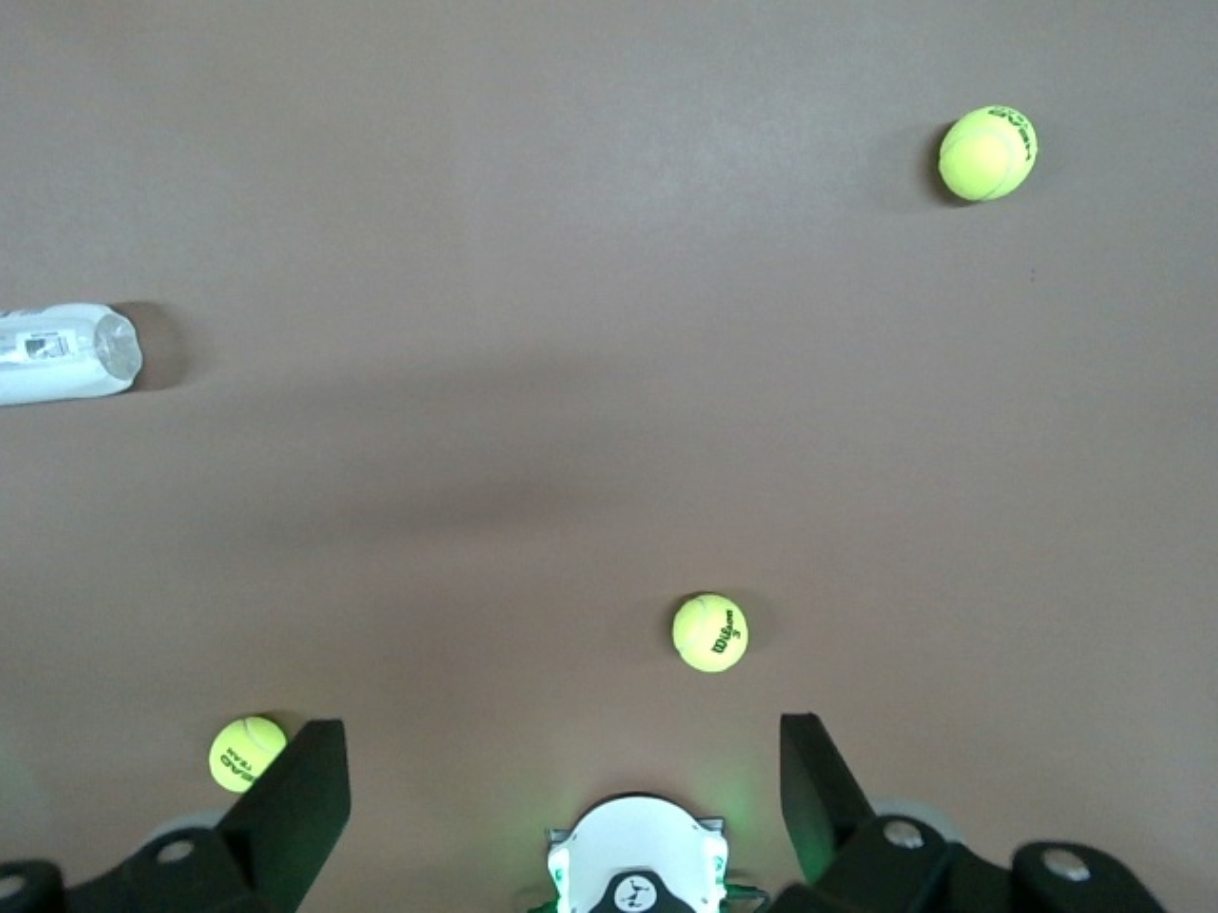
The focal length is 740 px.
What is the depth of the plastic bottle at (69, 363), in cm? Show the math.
True size ~ 7.4 cm
Edges: (65, 304), (73, 399)
Size in pixels = sqrt((73 - 65)**2 + (399 - 304)**2) = 95 px
Distance from the camera = focal length * true size / size in pixels = 740 * 7.4 / 95 = 57.6 cm
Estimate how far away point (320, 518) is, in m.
0.675
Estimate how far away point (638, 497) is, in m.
0.670
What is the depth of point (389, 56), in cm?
56.4
